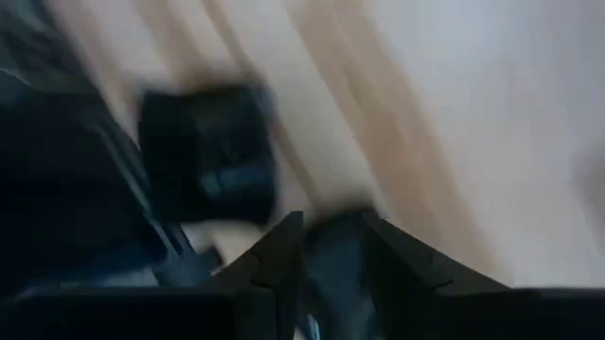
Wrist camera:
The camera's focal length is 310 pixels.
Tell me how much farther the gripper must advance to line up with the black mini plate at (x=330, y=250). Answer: About 2.5 in.
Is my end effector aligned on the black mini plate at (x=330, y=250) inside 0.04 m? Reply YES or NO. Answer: NO
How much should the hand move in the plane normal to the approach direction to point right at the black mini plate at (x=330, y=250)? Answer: Right 0.2 in and down 2.2 in.
